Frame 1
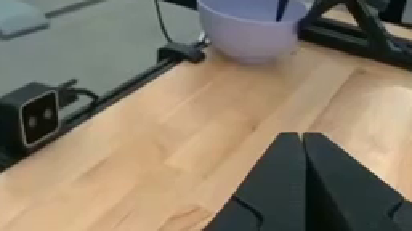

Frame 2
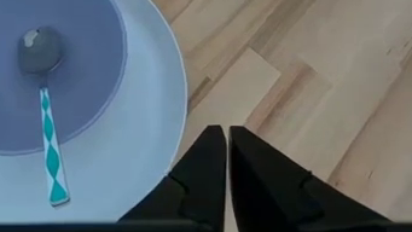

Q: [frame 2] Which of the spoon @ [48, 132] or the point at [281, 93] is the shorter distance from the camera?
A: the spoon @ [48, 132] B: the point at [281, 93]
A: A
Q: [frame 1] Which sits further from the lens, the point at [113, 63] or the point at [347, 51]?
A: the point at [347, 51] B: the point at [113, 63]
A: B
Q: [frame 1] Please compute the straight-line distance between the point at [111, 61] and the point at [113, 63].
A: 2 cm.
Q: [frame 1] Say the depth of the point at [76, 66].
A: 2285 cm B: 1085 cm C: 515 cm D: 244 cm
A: D
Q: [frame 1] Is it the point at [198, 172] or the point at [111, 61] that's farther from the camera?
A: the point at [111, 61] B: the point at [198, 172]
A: A
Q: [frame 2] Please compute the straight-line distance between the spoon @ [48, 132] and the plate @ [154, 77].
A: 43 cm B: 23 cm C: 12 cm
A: C
